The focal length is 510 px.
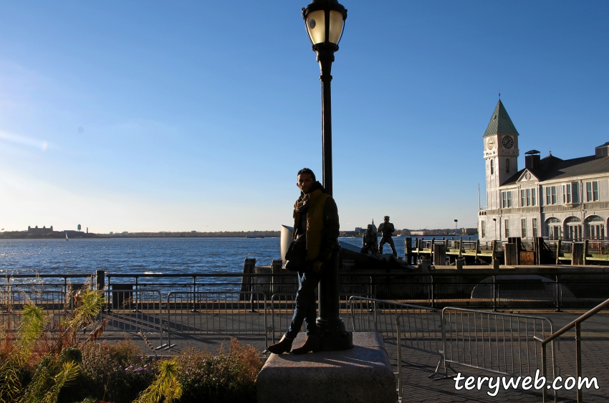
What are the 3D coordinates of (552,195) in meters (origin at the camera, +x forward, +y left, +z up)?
(58.00, -28.07, 0.69)

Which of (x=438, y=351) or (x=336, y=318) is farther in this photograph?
(x=438, y=351)

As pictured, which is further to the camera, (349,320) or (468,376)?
(349,320)

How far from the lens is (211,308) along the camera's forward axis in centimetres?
1299

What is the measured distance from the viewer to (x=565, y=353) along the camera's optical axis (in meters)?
8.53

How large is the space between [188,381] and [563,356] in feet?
20.7

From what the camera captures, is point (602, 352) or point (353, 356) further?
point (602, 352)

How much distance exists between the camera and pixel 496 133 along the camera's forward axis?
230ft

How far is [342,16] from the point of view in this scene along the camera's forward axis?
5.81 m

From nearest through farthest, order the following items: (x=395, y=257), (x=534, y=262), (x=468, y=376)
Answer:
(x=468, y=376)
(x=395, y=257)
(x=534, y=262)

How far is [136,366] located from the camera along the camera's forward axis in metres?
5.67

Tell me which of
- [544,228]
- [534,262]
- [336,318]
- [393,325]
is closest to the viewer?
[336,318]

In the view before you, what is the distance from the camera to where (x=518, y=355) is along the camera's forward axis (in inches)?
338

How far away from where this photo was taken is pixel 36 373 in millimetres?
4234

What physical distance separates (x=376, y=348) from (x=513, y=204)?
64425 millimetres

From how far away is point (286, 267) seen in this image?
209 inches

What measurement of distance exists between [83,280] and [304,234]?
16.9 meters

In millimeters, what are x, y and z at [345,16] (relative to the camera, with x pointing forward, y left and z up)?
(5883, -474, 2122)

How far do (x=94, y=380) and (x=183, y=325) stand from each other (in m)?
6.20

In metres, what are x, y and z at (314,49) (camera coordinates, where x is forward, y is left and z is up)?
(6.01, -0.12, 1.78)

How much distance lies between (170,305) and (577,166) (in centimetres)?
5588

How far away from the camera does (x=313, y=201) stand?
18.0ft

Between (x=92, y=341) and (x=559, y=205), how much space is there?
59004 mm
